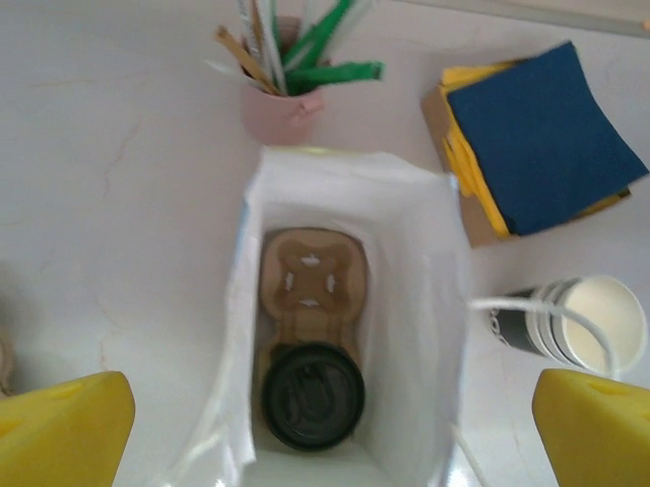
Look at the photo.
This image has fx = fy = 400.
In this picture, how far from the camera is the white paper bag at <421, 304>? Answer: about 27.3 cm
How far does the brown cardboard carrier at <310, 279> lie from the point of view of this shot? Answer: about 46.6 cm
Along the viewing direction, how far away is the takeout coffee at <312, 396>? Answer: about 32.9 cm
